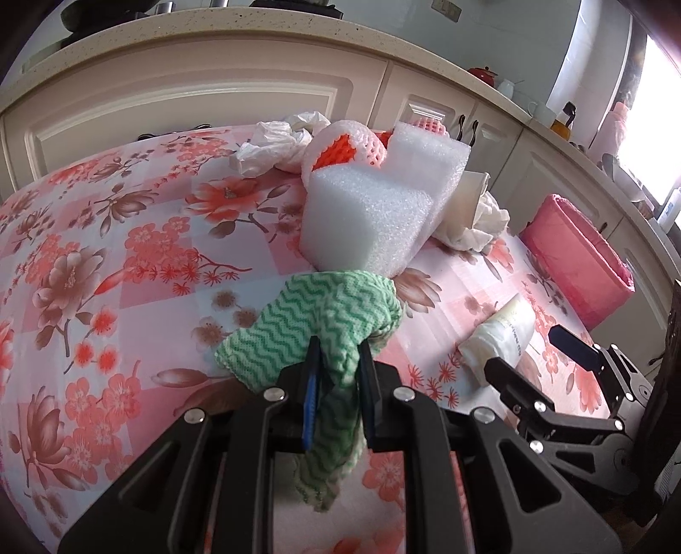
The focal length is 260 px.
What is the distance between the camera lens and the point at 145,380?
106 mm

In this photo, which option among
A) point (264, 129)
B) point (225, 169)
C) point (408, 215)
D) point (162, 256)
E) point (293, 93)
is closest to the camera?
point (408, 215)

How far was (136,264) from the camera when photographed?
148mm

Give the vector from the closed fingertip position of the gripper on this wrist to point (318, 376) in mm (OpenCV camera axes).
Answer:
(-7, 1, -36)

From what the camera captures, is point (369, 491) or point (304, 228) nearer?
point (369, 491)

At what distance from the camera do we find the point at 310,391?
0.08m

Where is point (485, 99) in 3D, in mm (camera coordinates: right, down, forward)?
(377, -465, 476)

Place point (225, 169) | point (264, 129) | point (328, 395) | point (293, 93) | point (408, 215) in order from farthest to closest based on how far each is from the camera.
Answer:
point (293, 93)
point (225, 169)
point (264, 129)
point (408, 215)
point (328, 395)

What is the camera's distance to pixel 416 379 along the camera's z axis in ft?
0.48

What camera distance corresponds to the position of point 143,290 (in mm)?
138

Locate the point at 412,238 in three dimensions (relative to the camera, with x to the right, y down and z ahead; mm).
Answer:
(45, -26, 154)

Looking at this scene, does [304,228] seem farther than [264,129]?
No

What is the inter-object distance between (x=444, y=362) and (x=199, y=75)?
46.4 centimetres

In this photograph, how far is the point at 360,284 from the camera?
125 mm

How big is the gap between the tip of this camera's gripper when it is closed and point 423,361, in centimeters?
6.3

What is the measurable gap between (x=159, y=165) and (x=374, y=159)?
246mm

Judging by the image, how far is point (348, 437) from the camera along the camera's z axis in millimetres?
87

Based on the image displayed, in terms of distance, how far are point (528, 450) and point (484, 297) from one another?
186 mm

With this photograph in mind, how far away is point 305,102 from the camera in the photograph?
37.5 centimetres

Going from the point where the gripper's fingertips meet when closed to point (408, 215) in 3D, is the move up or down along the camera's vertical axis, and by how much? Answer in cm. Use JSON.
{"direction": "up", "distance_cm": 7.0}

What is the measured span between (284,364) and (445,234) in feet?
0.62

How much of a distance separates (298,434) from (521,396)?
118 millimetres

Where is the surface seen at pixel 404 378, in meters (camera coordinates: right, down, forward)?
(0.039, 0.059, 0.147)

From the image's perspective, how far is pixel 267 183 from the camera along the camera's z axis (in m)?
0.24

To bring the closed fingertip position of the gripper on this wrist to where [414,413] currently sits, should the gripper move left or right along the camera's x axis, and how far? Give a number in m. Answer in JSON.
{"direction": "right", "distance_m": 0.022}

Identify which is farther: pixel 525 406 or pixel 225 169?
pixel 225 169

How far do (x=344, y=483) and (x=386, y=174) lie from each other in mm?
177
